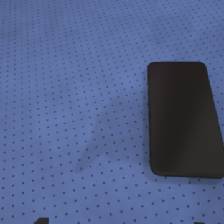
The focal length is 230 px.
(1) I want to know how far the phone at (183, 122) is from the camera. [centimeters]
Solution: roughly 23.8 cm
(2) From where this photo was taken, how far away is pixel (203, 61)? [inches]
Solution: roughly 11.6 in
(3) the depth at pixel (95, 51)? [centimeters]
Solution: roughly 32.0 cm
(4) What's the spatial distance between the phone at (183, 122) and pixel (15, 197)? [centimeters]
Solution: roughly 17.7 cm
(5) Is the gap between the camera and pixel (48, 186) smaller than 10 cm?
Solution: no
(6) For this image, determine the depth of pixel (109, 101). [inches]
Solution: roughly 10.6 in
